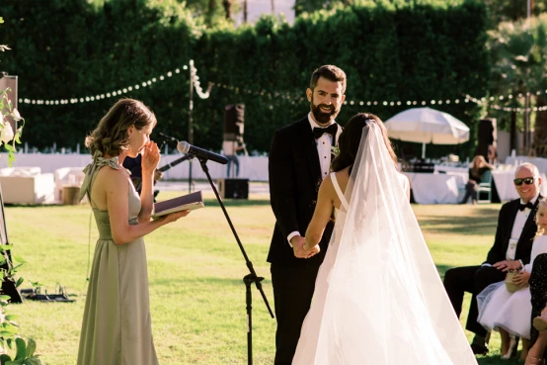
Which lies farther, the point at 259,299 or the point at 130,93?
the point at 130,93

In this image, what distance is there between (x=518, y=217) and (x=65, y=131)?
28934 mm

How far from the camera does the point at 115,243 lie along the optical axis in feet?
18.0

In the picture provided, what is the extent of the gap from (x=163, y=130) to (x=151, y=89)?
1.64 meters

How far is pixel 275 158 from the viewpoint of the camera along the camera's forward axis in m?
6.04

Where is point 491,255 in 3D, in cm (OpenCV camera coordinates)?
(185, 62, 901)

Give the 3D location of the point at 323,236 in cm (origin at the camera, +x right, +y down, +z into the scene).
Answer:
(29, 31, 622)

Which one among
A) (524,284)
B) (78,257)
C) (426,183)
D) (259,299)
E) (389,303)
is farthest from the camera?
(426,183)

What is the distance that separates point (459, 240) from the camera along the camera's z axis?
1767 centimetres

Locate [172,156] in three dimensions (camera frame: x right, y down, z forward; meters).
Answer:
(-3.22, -0.82, 34.97)

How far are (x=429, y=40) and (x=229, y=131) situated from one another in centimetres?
1001

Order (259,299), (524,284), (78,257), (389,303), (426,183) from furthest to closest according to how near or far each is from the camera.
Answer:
(426,183)
(78,257)
(259,299)
(524,284)
(389,303)

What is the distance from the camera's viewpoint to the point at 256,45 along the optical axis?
36.6 metres

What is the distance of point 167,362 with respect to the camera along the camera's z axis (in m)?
8.26

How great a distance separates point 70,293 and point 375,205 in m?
7.05

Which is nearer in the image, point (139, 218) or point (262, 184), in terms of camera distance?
point (139, 218)

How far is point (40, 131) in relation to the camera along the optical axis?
3581 cm

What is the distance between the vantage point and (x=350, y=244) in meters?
5.19

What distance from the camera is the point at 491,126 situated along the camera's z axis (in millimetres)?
29775

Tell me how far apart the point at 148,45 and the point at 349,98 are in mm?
6976

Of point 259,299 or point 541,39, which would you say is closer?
point 259,299

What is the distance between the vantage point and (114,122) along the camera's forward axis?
5.33 metres

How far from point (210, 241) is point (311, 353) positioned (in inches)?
474
